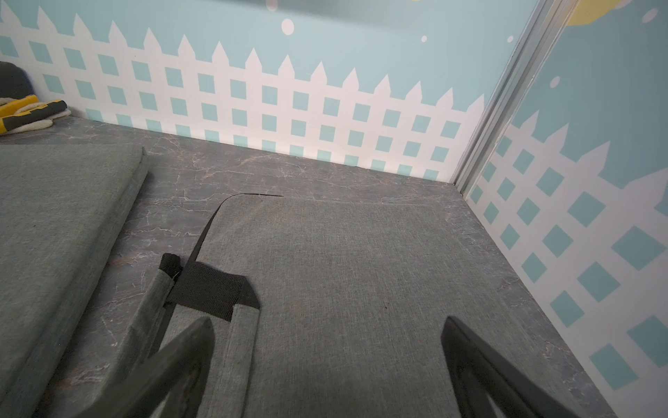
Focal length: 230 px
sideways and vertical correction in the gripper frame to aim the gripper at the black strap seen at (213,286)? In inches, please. left 3.9; down 2.3
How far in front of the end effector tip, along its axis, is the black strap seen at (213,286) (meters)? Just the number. 0.085
